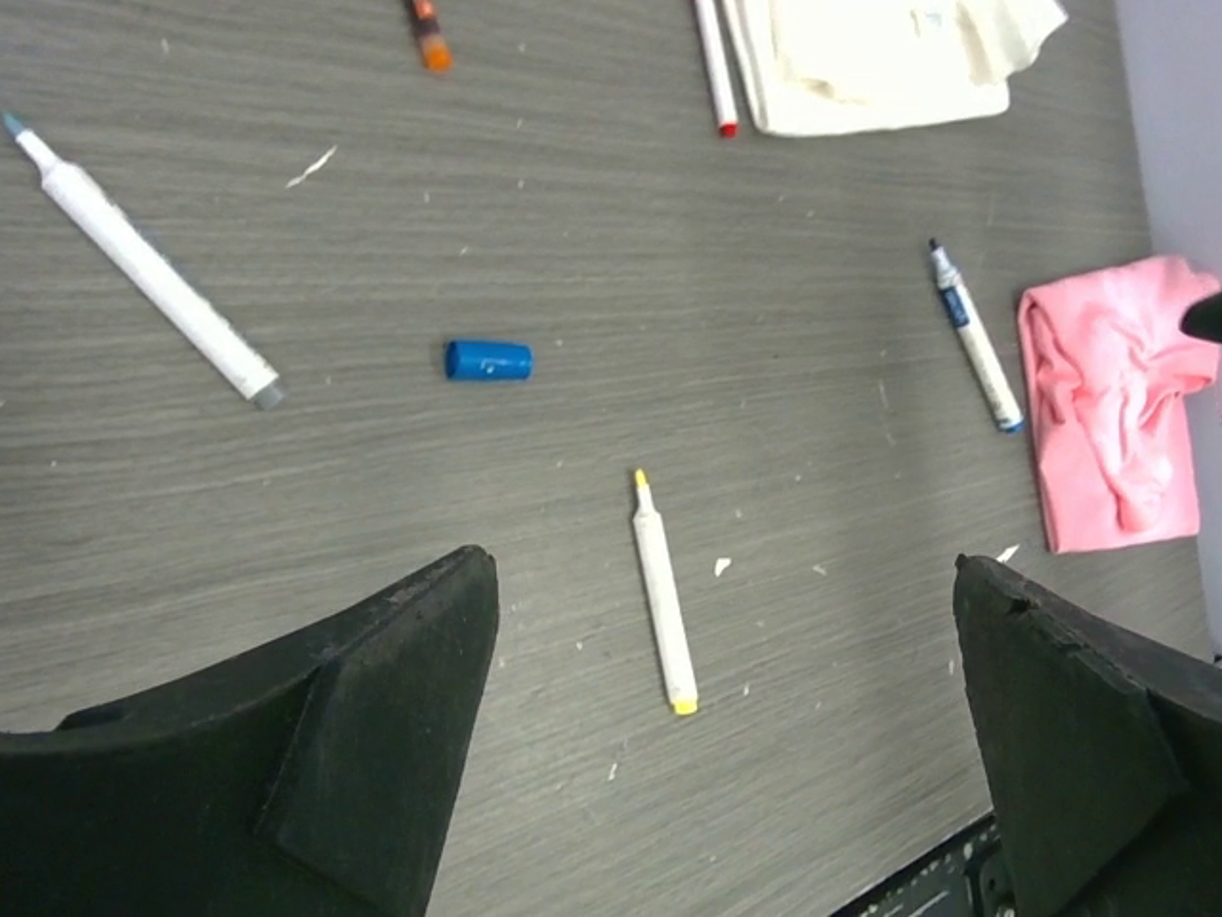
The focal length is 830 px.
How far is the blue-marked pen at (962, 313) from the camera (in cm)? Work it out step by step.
True span: about 13.8 cm
Opposite edges: (930, 239), (1014, 432)
Span in pixels = sqrt((1014 - 930)^2 + (432 - 239)^2) = 210 px
Distance from the camera = focal length * true span / span in pixels = 830 * 13.8 / 210 = 54.5 cm
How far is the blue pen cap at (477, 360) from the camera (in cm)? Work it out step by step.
True span: about 3.4 cm
Opposite edges: (443, 360), (531, 360)
Span in pixels = 531 - 443 = 88 px
Distance from the camera = focal length * true span / span in pixels = 830 * 3.4 / 88 = 32.1 cm
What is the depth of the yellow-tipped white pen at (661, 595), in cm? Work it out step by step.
True span: about 11.4 cm
Opposite edges: (636, 471), (686, 716)
Span in pixels = sqrt((686 - 636)^2 + (716 - 471)^2) = 250 px
Distance from the camera = focal length * true span / span in pixels = 830 * 11.4 / 250 = 37.8 cm
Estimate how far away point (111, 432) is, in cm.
26.2
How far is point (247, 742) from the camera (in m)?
0.072
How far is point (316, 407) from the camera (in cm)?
30.0
